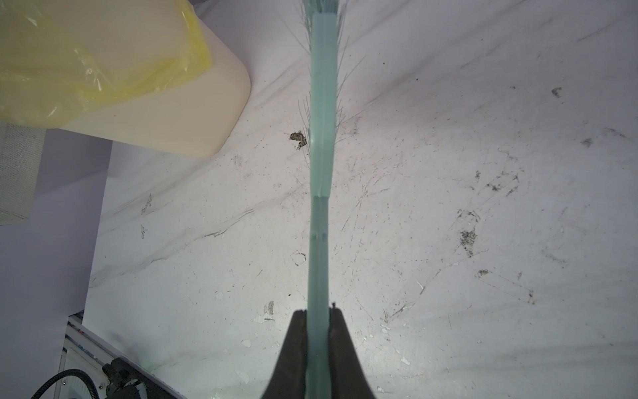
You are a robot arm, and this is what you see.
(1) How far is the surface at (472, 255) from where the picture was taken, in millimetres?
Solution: 249 millimetres or so.
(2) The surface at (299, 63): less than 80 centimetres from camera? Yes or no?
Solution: yes
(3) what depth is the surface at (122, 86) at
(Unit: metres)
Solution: Depth: 0.229 metres.
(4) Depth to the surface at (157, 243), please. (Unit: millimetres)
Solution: Close to 454 millimetres.
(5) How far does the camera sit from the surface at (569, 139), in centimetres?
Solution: Somewhere near 22.7 centimetres.
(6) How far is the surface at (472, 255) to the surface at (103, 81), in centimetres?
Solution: Estimated: 41.5 centimetres.
